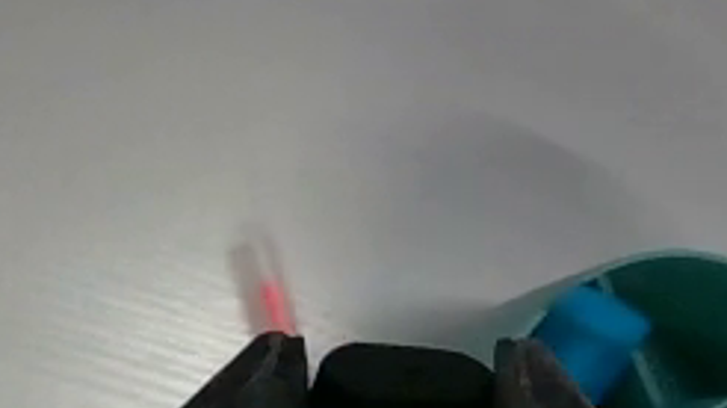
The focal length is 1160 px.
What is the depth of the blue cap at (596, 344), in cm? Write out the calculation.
Real size ≈ 2.7 cm
Edges: (547, 311), (628, 365)
Size in the image = √((628 - 547)² + (365 - 311)²) = 97 px
Depth = focal length × real size / size in the image = 1160 × 2.7 / 97 = 32.3 cm
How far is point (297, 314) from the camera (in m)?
0.376
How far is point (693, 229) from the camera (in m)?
0.453
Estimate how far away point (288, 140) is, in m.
0.388
